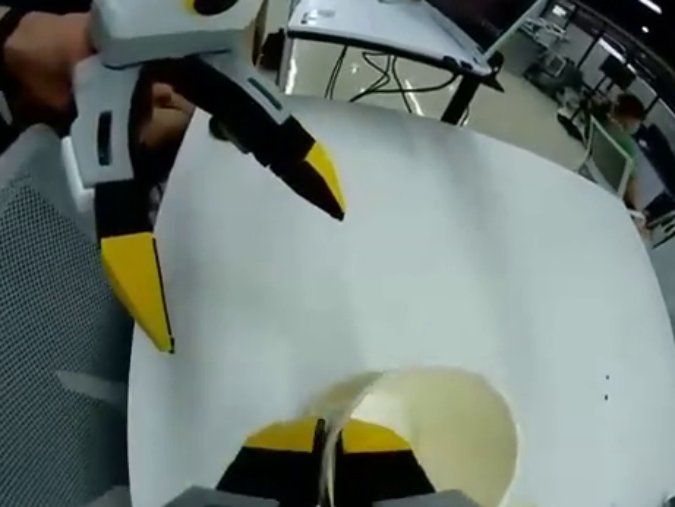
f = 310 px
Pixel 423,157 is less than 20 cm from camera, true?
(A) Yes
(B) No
(B) No
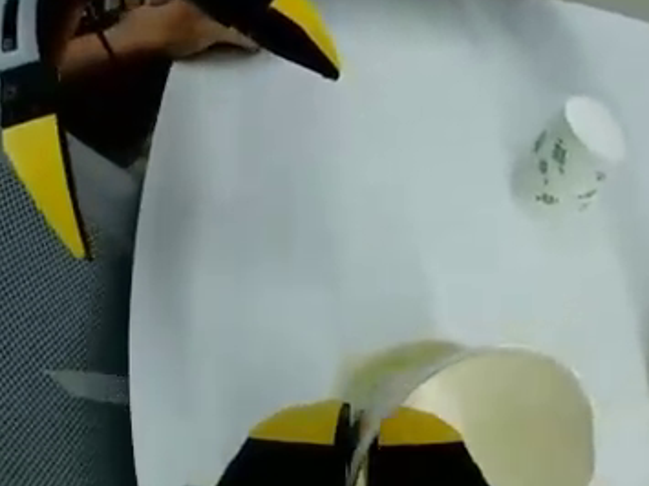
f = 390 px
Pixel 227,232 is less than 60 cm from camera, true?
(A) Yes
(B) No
(A) Yes
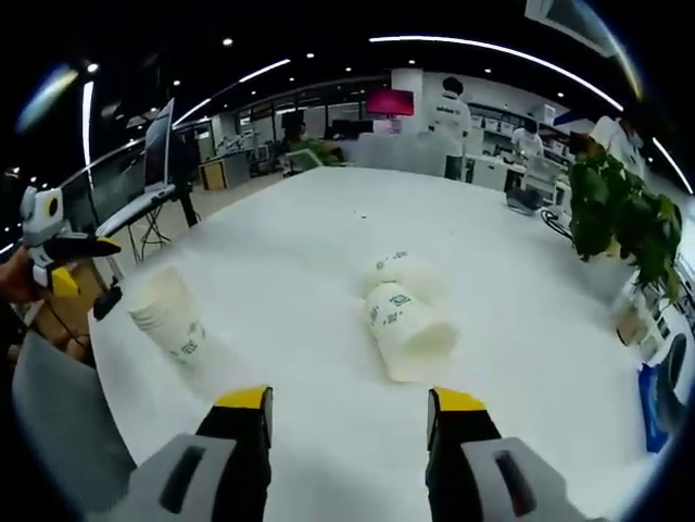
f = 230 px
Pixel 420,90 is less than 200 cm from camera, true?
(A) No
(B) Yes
(A) No
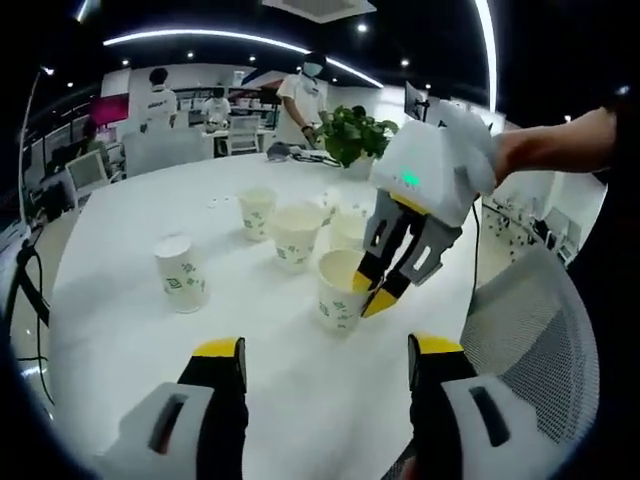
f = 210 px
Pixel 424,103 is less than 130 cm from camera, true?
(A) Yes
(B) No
(B) No
